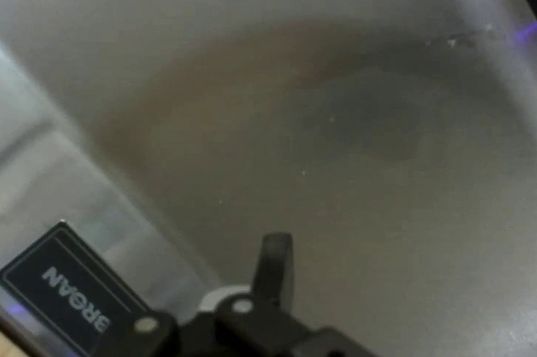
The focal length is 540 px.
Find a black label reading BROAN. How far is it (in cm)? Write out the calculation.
Position in the image: (60, 279)
Opposite edges: (41, 322), (102, 260)
Size in pixels = sqrt((102 - 41)**2 + (322 - 260)**2) = 87 px
Real size ~ 2.9 cm
Distance from the camera = focal length * real size / size in pixels = 540 * 2.9 / 87 = 18.0 cm
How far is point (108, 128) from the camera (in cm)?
20.4
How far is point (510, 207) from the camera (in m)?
0.207
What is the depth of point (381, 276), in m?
0.224
